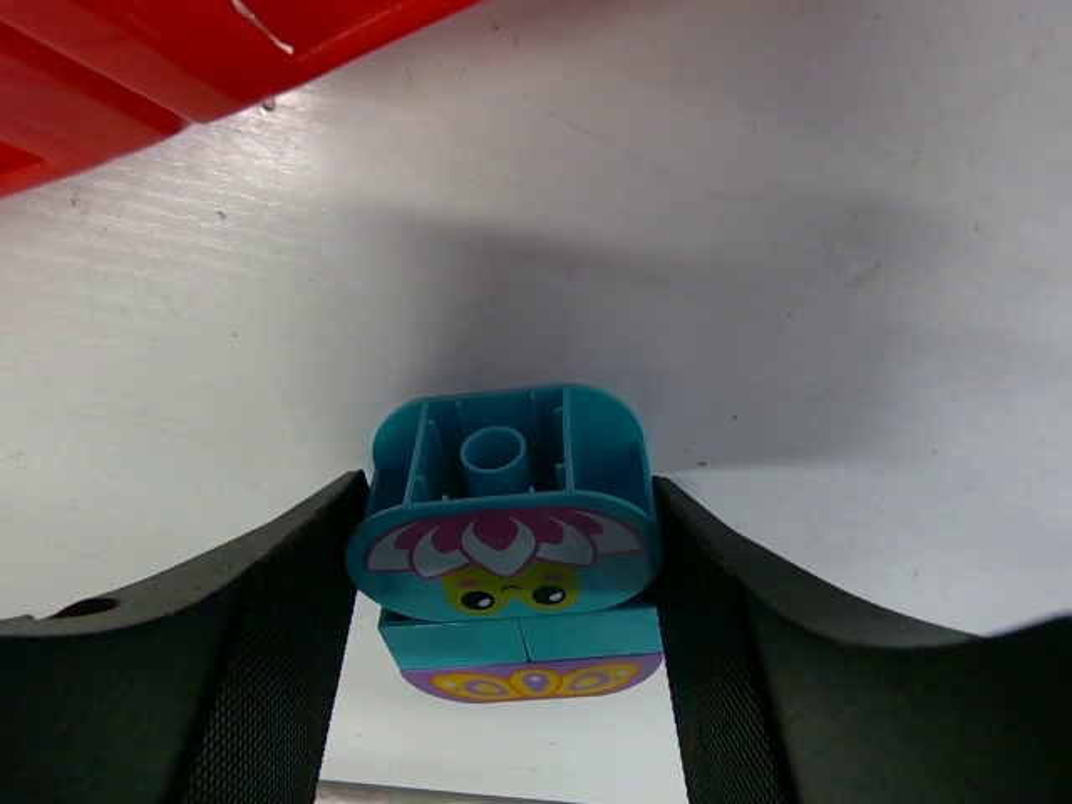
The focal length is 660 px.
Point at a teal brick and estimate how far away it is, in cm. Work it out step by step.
Location: (419, 644)
Edges: (384, 639), (525, 650)
Size in the image = sqrt((525 - 384)**2 + (650 - 639)**2) = 141 px
Real size ~ 3.0 cm
Depth = focal length * real size / size in the image = 660 * 3.0 / 141 = 14.0 cm
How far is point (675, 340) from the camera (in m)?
0.128
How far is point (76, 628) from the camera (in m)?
0.060
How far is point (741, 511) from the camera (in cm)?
16.2
